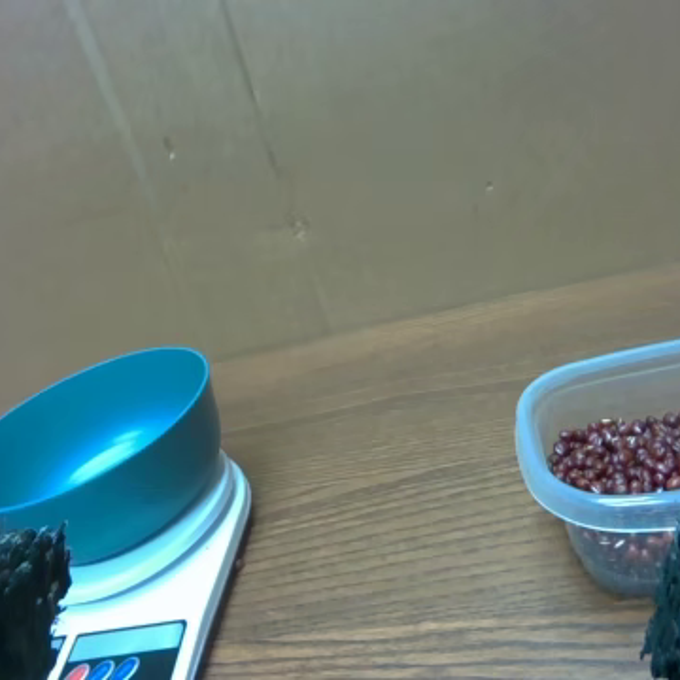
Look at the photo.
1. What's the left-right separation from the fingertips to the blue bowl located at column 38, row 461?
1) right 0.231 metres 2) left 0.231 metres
2) left 0.231 metres
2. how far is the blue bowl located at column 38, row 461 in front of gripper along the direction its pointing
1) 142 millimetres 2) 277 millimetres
2) 277 millimetres
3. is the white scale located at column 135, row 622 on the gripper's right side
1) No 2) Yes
1) No
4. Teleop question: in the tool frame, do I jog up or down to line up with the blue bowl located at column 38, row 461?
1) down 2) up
1) down
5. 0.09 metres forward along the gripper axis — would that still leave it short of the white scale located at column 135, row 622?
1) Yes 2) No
1) Yes
